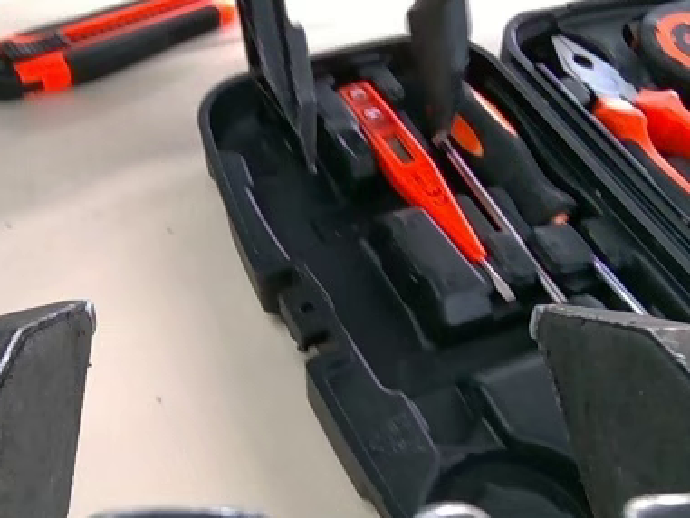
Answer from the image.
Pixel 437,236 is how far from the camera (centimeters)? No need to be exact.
Estimated at 26cm.

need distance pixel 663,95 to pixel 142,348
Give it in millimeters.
About 239mm, straight-line.

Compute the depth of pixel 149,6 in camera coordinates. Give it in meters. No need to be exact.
Somewhere near 0.34m.

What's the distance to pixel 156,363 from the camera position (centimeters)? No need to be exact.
Maybe 23cm.

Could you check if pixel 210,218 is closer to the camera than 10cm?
No

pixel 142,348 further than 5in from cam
Yes

